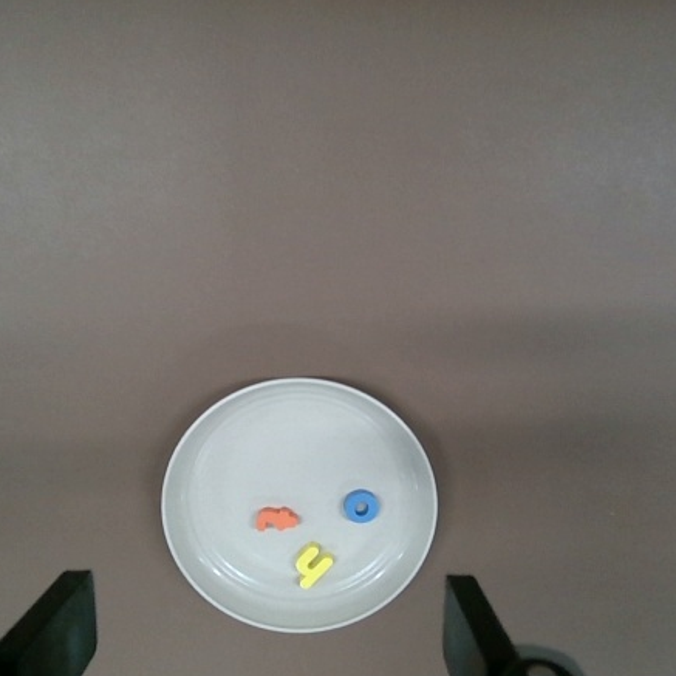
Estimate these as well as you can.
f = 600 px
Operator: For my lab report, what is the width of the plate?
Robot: 19.8 centimeters
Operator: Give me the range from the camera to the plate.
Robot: The depth is 44.1 centimeters.
